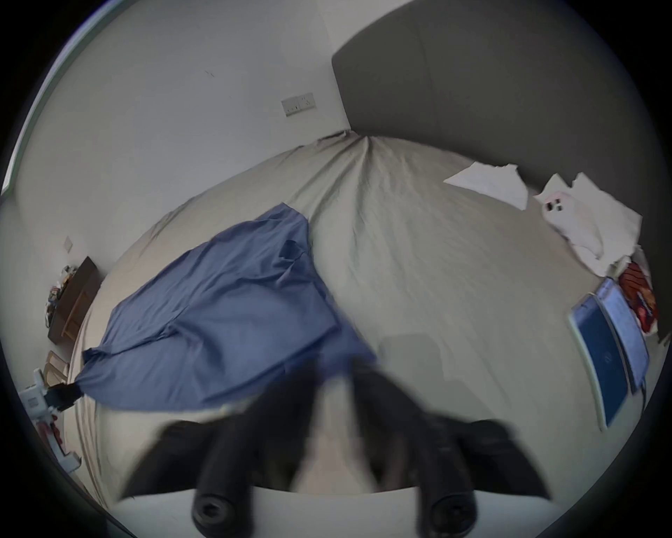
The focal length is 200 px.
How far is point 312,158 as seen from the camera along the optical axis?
678 mm

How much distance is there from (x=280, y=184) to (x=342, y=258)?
16.27 inches

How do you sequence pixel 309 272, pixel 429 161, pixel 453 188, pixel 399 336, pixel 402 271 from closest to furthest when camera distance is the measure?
pixel 399 336 → pixel 402 271 → pixel 309 272 → pixel 453 188 → pixel 429 161

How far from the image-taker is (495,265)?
6.95 inches

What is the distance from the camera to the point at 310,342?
16.8 centimetres

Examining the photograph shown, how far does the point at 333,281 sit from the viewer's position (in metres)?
0.22

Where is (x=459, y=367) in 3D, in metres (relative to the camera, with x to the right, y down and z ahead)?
(0.098, 0.078, 0.125)

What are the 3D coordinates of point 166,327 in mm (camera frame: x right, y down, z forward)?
(-267, 91, 229)

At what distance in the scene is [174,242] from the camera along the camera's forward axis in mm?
514

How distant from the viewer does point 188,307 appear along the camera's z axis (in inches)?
9.83

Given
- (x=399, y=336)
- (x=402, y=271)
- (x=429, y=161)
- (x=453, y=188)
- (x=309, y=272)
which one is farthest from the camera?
(x=429, y=161)

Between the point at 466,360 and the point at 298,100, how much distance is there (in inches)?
49.48

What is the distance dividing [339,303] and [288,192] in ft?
1.22

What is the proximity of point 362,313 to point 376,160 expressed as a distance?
460 mm

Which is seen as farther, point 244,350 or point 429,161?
point 429,161

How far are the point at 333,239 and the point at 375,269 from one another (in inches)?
3.35

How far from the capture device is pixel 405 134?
0.57 metres

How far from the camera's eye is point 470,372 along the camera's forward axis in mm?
120

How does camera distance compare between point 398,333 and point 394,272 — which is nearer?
point 398,333

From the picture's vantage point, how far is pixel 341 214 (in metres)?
0.32

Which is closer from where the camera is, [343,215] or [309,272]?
[309,272]

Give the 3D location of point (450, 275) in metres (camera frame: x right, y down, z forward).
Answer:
(0.120, 0.006, 0.187)
